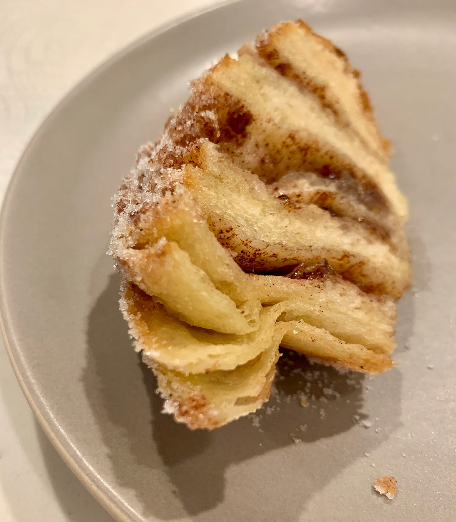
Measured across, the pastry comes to 2.6in.
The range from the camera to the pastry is 5.5in.
